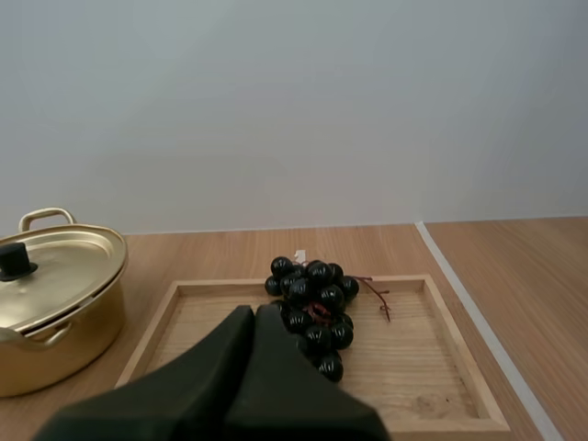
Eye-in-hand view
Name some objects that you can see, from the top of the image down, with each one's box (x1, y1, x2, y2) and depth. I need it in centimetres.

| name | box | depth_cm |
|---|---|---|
| gold metal pot | [0, 208, 128, 397] | 26.8 |
| black grape bunch | [265, 256, 359, 382] | 29.7 |
| wooden tray | [116, 276, 510, 441] | 27.4 |

